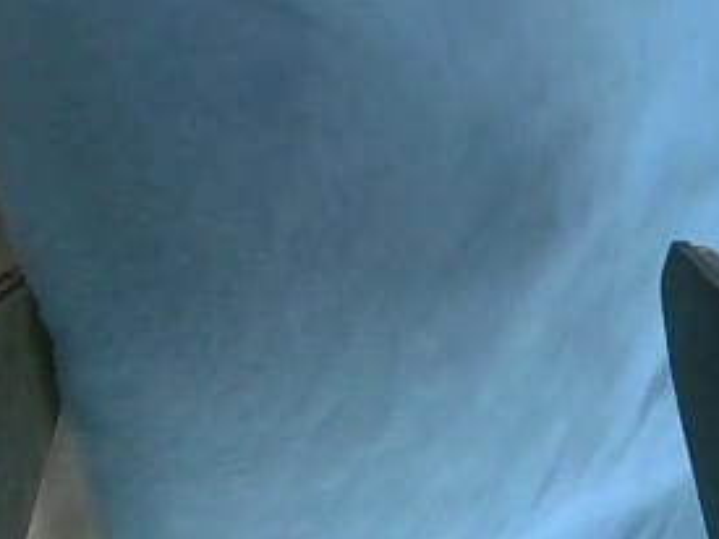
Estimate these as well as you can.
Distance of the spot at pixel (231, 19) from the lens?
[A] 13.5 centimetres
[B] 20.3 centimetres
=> [A]
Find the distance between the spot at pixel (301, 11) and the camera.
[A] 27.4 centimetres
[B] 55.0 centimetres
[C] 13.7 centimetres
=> [C]
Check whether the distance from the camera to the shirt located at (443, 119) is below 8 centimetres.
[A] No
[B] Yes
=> [A]
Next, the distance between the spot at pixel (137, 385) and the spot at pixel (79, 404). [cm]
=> 0.9 centimetres
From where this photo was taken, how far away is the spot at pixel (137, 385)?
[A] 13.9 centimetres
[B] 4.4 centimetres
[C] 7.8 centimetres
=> [A]
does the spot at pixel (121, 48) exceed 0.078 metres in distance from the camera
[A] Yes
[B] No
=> [A]
